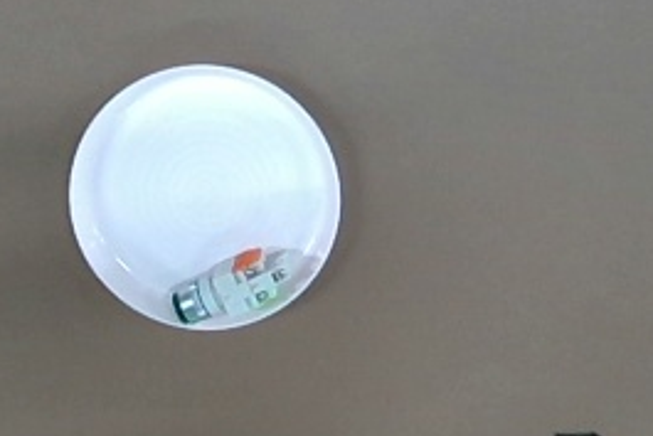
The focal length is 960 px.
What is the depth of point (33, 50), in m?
0.66
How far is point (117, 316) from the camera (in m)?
0.68
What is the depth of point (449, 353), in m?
0.68
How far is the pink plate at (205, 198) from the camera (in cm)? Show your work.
Actual size ≈ 18.5 cm
Edge pixels: (109, 102), (303, 295)
Apparent size = √((303 − 109)² + (295 − 102)²) = 274 px
Depth = focal length × actual size / apparent size = 960 × 18.5 / 274 = 64.8 cm
